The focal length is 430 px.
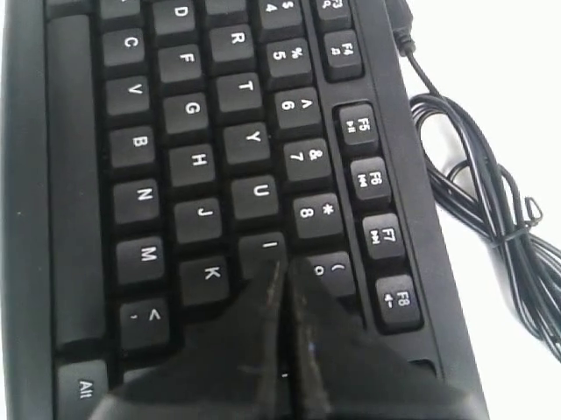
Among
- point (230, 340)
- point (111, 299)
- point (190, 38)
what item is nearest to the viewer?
point (230, 340)

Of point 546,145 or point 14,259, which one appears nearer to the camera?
point 14,259

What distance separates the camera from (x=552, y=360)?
0.145 metres

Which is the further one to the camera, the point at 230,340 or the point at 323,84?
the point at 323,84

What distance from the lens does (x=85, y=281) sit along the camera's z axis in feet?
0.440

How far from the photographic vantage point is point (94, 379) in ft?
0.419

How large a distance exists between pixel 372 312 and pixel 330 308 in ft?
0.157

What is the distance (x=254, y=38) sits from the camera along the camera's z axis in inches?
6.10

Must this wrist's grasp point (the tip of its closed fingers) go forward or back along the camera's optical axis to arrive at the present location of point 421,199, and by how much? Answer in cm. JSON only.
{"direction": "forward", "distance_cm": 1.9}

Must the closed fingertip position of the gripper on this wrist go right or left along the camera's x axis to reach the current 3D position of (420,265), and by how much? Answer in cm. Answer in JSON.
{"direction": "right", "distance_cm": 4.2}

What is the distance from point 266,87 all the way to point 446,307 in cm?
9.2

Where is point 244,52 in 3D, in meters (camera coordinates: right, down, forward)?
(-0.012, -0.049, 0.151)

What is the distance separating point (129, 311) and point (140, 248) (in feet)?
0.062

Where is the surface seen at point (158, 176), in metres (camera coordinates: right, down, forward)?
(-0.040, -0.005, 0.142)

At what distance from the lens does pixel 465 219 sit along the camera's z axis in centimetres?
15.6

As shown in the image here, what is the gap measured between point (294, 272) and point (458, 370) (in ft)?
0.204

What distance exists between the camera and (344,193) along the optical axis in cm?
14.0

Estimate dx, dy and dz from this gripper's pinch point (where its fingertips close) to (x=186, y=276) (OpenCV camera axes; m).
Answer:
(-0.030, -0.008, 0.012)

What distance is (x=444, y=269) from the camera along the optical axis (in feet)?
0.439

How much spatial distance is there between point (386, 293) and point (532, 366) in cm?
6.2

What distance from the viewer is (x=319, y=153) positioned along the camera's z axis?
14.1 centimetres

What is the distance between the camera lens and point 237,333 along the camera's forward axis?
0.250 feet

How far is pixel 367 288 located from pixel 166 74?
0.320 ft

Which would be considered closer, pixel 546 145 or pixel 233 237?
pixel 233 237

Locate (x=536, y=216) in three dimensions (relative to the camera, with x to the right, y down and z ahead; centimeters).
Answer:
(9.2, 0.9, 15.7)

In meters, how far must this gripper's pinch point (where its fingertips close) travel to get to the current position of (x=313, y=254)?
0.022

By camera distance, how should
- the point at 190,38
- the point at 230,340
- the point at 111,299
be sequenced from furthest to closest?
the point at 190,38 → the point at 111,299 → the point at 230,340
